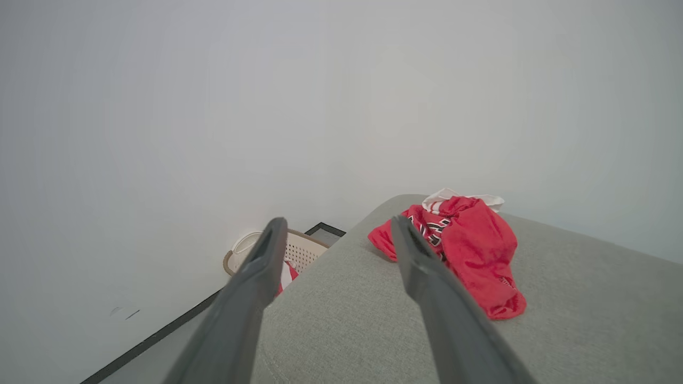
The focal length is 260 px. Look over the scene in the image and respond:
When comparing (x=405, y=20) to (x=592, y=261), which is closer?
(x=592, y=261)

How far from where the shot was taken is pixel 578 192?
1.903 ft

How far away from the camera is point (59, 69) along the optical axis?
37.9 centimetres

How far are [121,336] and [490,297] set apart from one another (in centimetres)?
73.8

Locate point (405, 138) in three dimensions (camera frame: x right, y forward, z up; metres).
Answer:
(0.193, 0.774, 0.140)

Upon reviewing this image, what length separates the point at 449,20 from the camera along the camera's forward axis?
1.992ft

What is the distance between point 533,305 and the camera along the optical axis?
30.8 cm

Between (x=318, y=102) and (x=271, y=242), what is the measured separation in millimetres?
879

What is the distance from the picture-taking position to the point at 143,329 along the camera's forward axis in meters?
0.599

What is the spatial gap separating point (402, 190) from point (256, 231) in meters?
0.479

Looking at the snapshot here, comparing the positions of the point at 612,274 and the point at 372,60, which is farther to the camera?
the point at 372,60

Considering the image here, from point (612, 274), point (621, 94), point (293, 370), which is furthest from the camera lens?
point (621, 94)

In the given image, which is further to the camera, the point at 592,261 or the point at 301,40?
the point at 301,40

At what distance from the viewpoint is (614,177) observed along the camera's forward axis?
0.533m

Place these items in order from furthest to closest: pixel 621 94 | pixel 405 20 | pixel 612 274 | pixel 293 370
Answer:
pixel 405 20 → pixel 621 94 → pixel 612 274 → pixel 293 370

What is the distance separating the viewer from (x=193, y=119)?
57.5 cm

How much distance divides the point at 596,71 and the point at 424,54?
13.97 inches

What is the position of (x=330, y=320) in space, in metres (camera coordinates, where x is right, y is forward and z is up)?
(-0.011, 0.312, -0.160)

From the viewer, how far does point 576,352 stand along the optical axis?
0.255 meters

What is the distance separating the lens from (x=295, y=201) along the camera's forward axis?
96.0 cm

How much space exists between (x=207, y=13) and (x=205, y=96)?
0.557 feet

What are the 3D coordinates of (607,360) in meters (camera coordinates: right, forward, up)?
(0.270, 0.246, -0.176)

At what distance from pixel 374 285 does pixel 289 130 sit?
60.2cm
